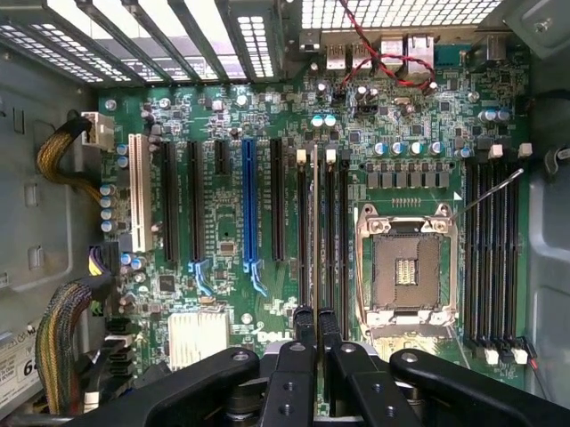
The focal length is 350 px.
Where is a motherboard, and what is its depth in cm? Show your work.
Location: (258, 200)
Edges: (101, 211), (526, 217)
Apparent span = √((526 - 101)² + (217 - 211)²) = 425 px
Actual span ≈ 31.5 cm
Depth = focal length × actual span / apparent span = 350 × 31.5 / 425 = 25.9 cm
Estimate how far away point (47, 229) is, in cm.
22.0
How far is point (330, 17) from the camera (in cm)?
20.6
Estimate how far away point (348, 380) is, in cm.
9.0
